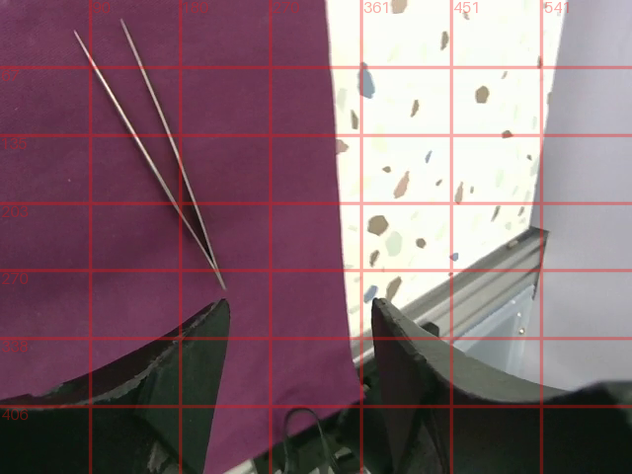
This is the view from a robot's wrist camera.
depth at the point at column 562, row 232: 43.6 cm
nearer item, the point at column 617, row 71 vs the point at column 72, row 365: the point at column 72, row 365
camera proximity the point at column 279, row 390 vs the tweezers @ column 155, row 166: the tweezers @ column 155, row 166
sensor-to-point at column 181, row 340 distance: 10.1 cm
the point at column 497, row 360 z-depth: 49.4 cm
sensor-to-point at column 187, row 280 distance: 20.4 cm
